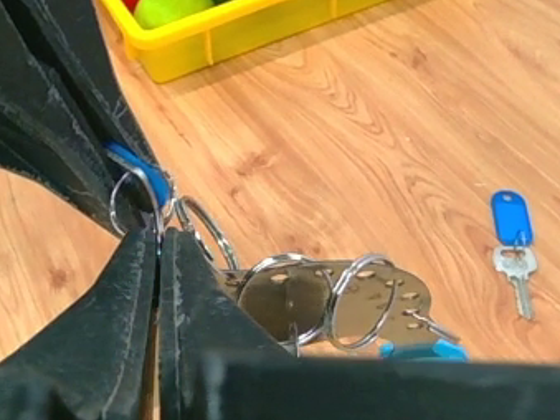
What's the camera's distance to the point at (108, 301)?
Answer: 101 mm
The point at (91, 184) and the point at (0, 96): distance?
Answer: 35 mm
Tell me how far it is between the point at (289, 225) and the point at (147, 248).
Answer: 381 mm
Distance of the point at (91, 184) from the lens?
Answer: 160 mm
Range to the point at (474, 14)?
Answer: 665 mm
What distance is the point at (289, 225) from the camera at?
Answer: 508 mm
